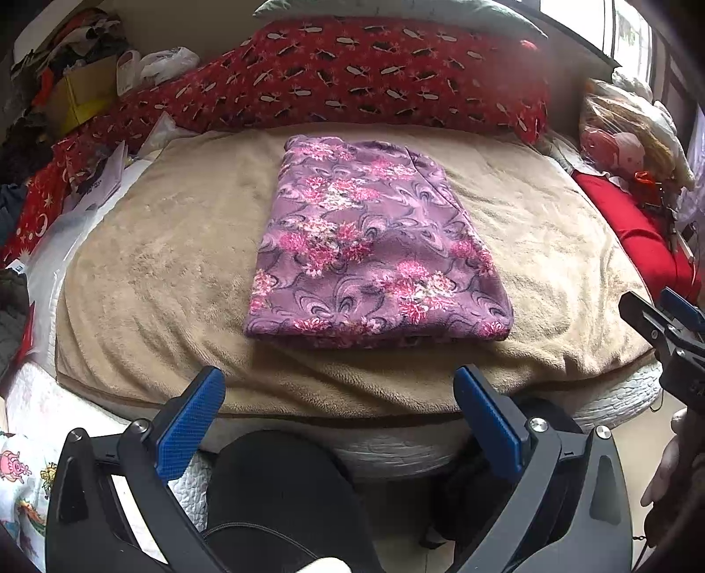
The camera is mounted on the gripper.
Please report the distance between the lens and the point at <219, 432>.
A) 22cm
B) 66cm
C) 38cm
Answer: A
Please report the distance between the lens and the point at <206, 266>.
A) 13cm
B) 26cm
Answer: B
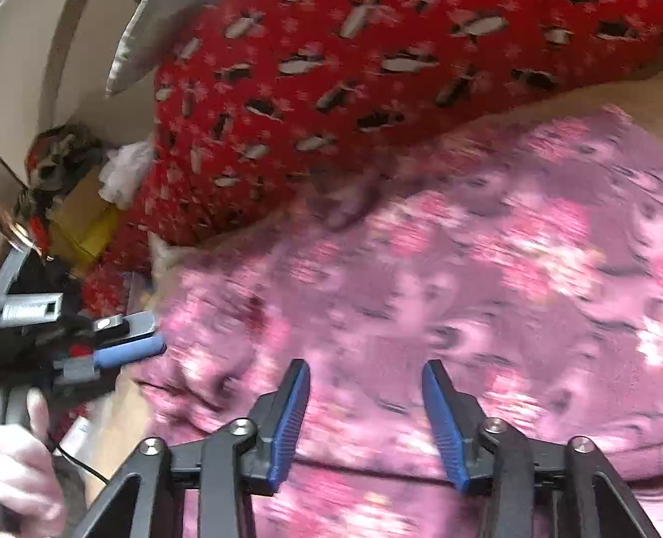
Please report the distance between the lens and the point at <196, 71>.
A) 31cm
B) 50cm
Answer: A
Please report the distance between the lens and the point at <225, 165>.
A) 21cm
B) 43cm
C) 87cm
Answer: B
